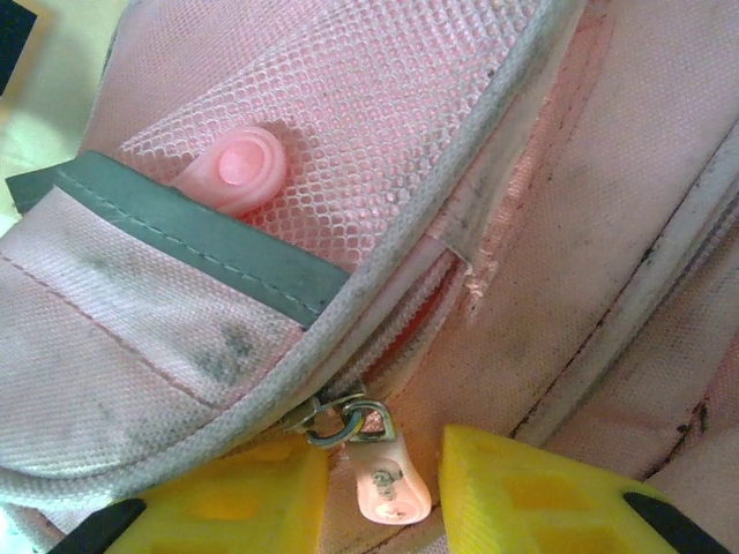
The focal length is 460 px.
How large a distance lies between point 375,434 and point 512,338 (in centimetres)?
3.7

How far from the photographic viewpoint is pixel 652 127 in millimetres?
96

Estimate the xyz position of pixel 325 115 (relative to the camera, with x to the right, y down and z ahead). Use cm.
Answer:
(-0.8, -3.0, 8.3)

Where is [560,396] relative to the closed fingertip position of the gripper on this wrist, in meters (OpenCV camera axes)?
(0.039, -0.010, 0.005)

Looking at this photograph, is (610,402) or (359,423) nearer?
(359,423)

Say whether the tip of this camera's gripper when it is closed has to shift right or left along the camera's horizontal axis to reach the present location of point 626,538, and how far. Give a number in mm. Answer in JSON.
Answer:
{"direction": "right", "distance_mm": 29}

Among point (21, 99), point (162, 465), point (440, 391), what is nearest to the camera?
point (162, 465)

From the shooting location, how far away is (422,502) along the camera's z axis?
0.279 feet

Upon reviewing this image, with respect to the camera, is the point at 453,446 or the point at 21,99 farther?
the point at 21,99

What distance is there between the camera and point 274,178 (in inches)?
3.23

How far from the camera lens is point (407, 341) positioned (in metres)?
0.08

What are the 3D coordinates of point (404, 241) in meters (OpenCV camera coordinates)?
(0.005, -0.006, 0.071)

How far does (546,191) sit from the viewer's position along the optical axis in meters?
0.10

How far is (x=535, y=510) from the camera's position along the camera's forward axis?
0.196 feet

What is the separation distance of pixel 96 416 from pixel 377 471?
0.05 meters

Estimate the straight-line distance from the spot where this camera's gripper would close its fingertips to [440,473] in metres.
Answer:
0.01

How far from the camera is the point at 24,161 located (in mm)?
580

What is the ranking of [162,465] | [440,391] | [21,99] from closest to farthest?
1. [162,465]
2. [440,391]
3. [21,99]

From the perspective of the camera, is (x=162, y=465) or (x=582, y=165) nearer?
(x=162, y=465)

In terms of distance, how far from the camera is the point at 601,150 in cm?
9.6

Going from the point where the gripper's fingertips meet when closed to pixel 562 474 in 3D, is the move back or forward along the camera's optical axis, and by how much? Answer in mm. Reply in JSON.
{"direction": "back", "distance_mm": 24}

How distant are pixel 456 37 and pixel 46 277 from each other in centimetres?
9.1

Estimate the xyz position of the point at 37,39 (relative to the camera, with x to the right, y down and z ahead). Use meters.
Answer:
(-0.386, -0.282, 0.526)

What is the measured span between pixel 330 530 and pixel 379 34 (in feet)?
0.32

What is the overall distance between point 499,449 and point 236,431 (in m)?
0.04

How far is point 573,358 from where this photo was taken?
0.10m
